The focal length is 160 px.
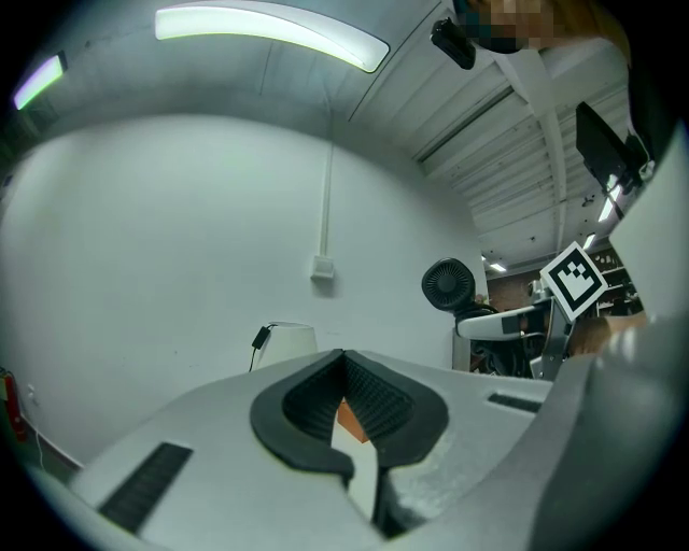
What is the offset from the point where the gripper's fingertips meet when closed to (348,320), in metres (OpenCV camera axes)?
(0.008, 0.143, 0.568)

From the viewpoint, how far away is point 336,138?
912 millimetres

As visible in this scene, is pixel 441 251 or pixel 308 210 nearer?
pixel 308 210

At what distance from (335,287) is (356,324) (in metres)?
0.188

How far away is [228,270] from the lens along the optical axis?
1.673ft

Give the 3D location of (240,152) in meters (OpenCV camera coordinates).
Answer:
(-0.509, -0.601, 0.606)

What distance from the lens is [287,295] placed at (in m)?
0.589

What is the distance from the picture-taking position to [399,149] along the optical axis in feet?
4.184

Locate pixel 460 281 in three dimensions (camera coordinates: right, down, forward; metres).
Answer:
(0.152, 0.009, 0.187)

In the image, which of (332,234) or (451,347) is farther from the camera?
(451,347)

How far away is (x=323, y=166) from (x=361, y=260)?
0.575m

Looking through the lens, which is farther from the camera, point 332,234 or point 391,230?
point 391,230

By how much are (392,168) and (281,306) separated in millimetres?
1247

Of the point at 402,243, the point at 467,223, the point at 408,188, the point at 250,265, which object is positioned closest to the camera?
the point at 250,265

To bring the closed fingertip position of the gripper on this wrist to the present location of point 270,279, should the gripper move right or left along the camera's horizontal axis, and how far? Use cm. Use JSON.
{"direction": "left", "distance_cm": 28.1}

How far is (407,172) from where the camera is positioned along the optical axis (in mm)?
1202

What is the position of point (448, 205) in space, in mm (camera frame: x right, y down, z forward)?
(1087, -726, 1457)

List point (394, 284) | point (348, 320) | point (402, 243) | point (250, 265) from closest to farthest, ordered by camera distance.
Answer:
point (250, 265) → point (348, 320) → point (394, 284) → point (402, 243)

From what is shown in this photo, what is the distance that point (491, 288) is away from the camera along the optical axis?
4203mm

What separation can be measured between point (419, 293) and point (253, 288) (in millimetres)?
869

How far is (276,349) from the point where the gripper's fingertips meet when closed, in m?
0.356

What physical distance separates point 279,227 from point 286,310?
1.100 feet

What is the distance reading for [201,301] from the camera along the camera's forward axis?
1.468ft

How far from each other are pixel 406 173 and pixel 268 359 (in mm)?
1521

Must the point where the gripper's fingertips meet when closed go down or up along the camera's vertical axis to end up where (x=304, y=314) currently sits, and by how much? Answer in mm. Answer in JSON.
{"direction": "down", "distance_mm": 102}

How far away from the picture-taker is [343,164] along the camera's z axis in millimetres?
878

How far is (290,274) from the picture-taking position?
609mm
